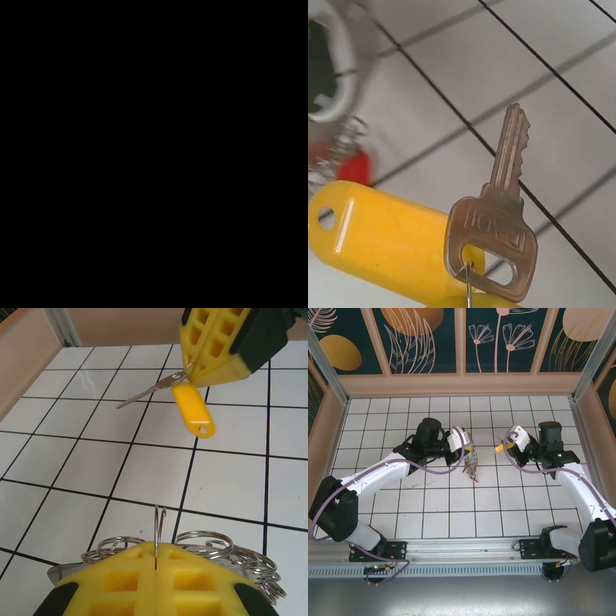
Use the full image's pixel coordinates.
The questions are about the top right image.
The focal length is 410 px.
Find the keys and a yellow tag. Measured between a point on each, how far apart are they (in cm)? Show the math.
Keys: pixel (492, 228), depth ≈ 9.5 cm
Yellow tag: pixel (373, 238), depth ≈ 9.9 cm
Difference across the image ≈ 2.9 cm
Depth difference = 9.9 − 9.5 = 0.4 cm
Straight-line distance = √(difference across the image² + depth difference²) = √(2.9² + 0.4²) = 2.9 cm
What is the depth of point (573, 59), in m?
0.376
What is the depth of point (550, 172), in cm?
32.0
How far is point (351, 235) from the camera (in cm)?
10.0
